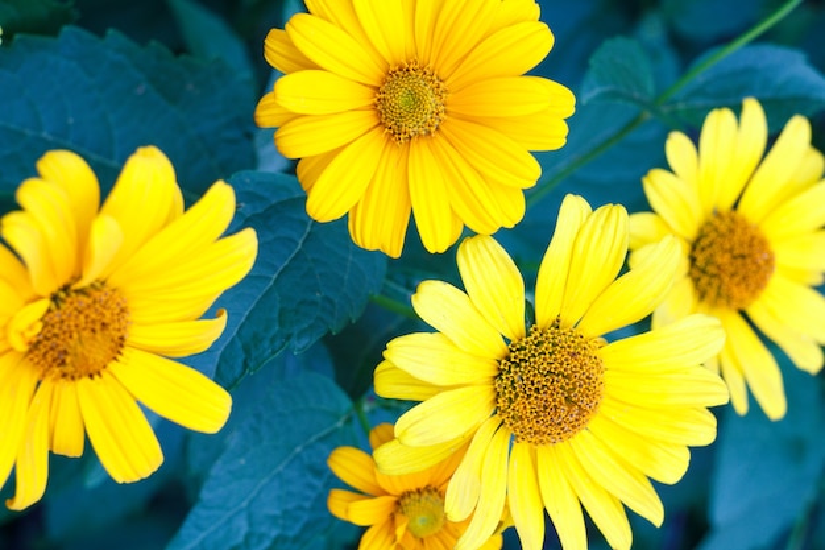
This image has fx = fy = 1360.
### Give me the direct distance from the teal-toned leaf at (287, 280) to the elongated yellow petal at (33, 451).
0.053 m

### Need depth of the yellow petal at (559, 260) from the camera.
0.239 m

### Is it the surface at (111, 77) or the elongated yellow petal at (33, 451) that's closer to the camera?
the elongated yellow petal at (33, 451)

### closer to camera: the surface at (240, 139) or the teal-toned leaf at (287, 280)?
the teal-toned leaf at (287, 280)

